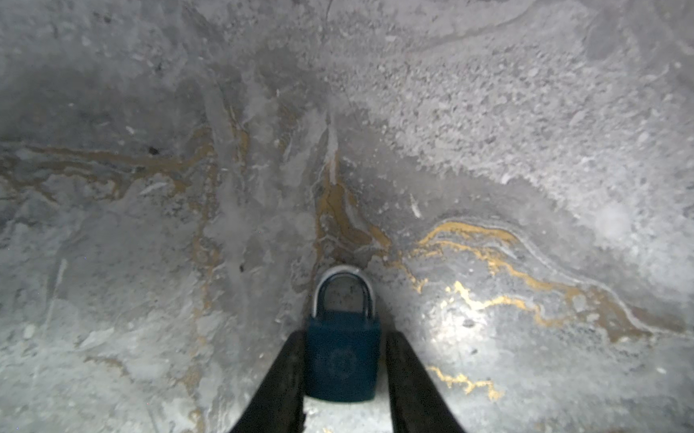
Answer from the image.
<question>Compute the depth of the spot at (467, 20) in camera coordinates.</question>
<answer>0.083m</answer>
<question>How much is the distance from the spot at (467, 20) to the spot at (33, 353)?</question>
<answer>0.192m</answer>
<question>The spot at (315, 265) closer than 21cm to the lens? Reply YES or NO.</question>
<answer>YES</answer>
